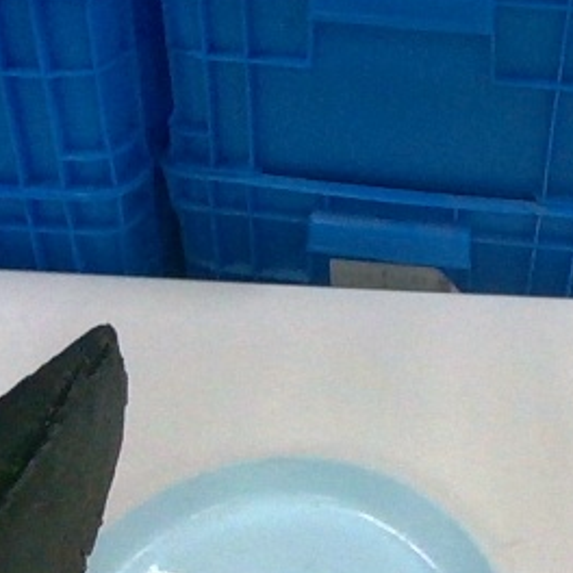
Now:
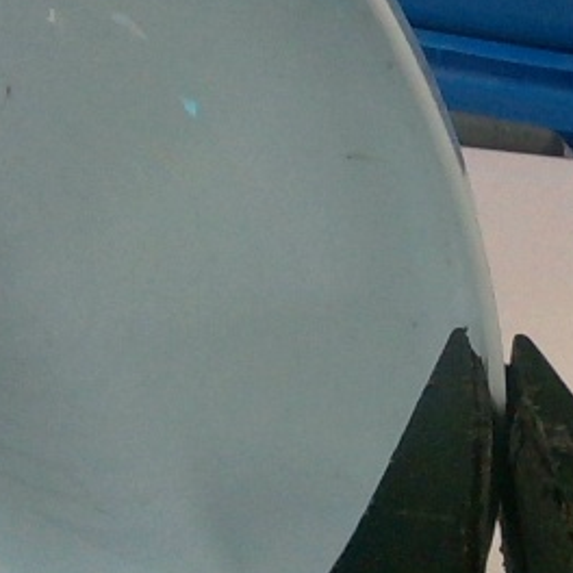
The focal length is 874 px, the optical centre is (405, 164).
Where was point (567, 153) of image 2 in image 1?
[451, 289]
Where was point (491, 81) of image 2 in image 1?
[377, 223]
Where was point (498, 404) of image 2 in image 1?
on the gripper
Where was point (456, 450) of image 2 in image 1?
on the gripper
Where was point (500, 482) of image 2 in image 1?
on the gripper
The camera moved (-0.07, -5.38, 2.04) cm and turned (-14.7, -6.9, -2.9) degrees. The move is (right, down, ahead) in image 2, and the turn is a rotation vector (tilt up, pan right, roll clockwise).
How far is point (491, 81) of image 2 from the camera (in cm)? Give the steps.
Same point in image 1: (377, 223)
Lens distortion: small
Without the rotation = (377, 223) rotated by (14.7, 6.9, 2.9) degrees = (486, -3)
Parallax in y = -3 - 81 = -84 px
Pixels from centre = -3 - 164 = -167 px
Depth = (focal length * move down - pixels from centre * move ahead) / parallax = (874 * (-5.38) - (-167) * 2.04) / (-84) = (-4702.12 - (-340.68)) / (-84) = -4361.44 / (-84) = 51.9 cm
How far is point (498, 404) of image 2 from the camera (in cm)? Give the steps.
Same point in image 1: it moves with the camera, so can't triangulate
Estimated depth ≈ 8.6 cm
